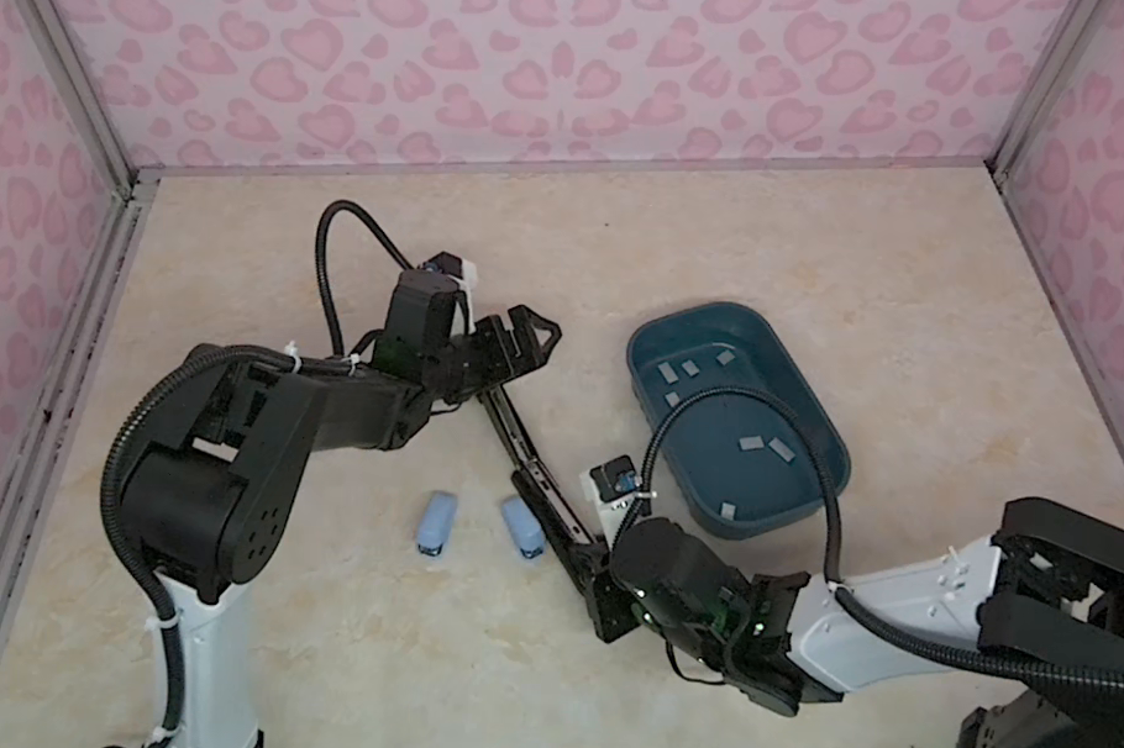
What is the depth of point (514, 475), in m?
0.944
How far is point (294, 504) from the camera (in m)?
0.580
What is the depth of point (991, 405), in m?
1.008
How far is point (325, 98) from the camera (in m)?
1.177
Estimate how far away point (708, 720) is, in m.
0.804
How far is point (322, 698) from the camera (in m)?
0.824
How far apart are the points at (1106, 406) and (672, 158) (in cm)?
58.8
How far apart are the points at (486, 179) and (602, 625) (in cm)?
61.9
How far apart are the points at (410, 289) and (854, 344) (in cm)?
54.2
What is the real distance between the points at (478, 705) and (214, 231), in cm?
66.8
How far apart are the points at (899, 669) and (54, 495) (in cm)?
80.9
